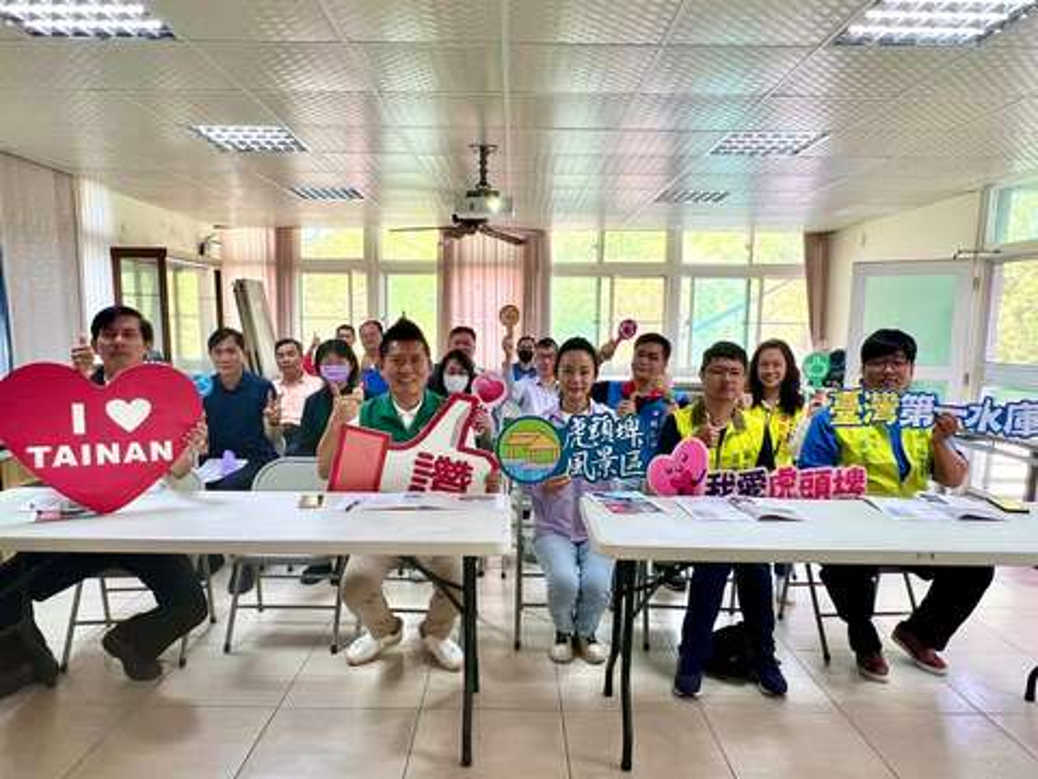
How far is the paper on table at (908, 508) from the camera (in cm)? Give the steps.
Opposite edges: (865, 500), (953, 518)
Real span ≈ 29.9 cm
Span in pixels = √((953 − 865)² + (518 − 500)²) = 90 px
Focal length ≈ 630 px
Depth = focal length × real span / span in pixels = 630 × 29.9 / 90 = 209.3 cm
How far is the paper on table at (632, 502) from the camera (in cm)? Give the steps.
Opposite edges: (592, 494), (663, 510)
Real span ≈ 24.2 cm
Span in pixels = √((663 − 592)² + (510 − 494)²) = 73 px
Depth = focal length × real span / span in pixels = 630 × 24.2 / 73 = 208.8 cm
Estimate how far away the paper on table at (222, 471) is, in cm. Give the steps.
Opposite edges: (199, 479), (247, 460)
Real span ≈ 22.6 cm
Span in pixels = √((247 − 199)² + (479 − 460)²) = 52 px
Depth = focal length × real span / span in pixels = 630 × 22.6 / 52 = 273.8 cm
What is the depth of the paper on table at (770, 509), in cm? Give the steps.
Opposite edges: (729, 500), (803, 519)
Real span ≈ 25.2 cm
Span in pixels = √((803 − 729)² + (519 − 500)²) = 76 px
Depth = focal length × real span / span in pixels = 630 × 25.2 / 76 = 208.9 cm
